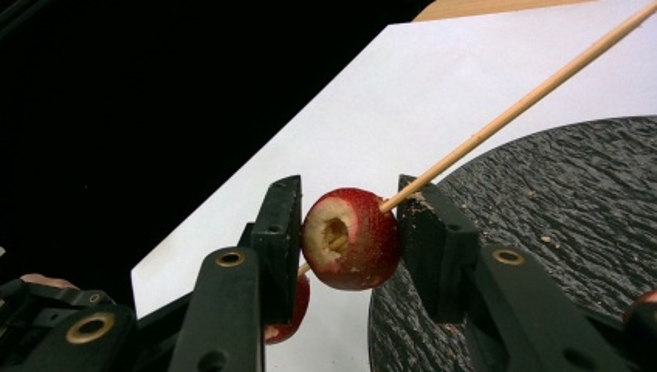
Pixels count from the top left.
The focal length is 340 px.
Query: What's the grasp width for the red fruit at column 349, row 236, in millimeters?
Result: I'd put it at 25 mm.
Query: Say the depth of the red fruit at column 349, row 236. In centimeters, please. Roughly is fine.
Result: Estimated at 8 cm.
